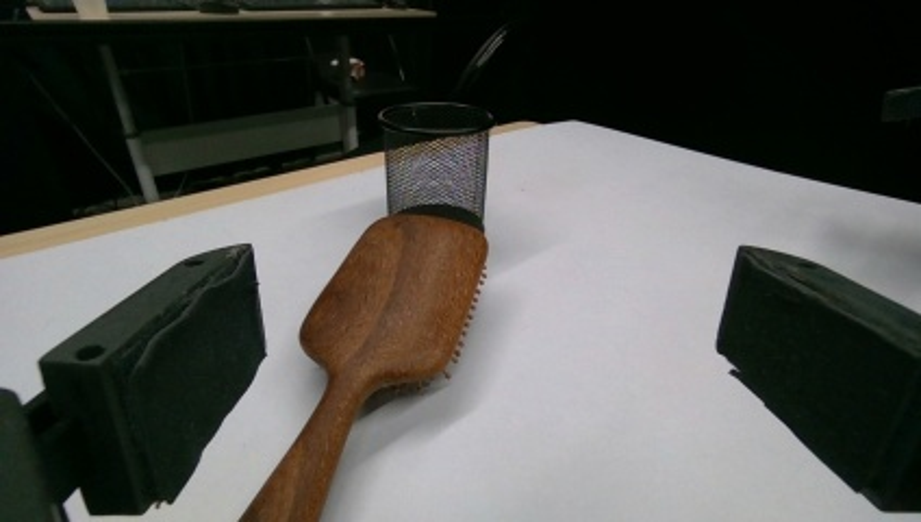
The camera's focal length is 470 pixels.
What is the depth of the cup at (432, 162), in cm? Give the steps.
Actual span ≈ 7.6 cm
Edge pixels: (385, 157), (484, 168)
Span in the image = √((484 − 385)² + (168 − 157)²) = 100 px
Depth = focal length × actual span / span in the image = 470 × 7.6 / 100 = 35.7 cm
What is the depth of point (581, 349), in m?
0.28
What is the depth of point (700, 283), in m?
0.35
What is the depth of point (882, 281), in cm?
36.1
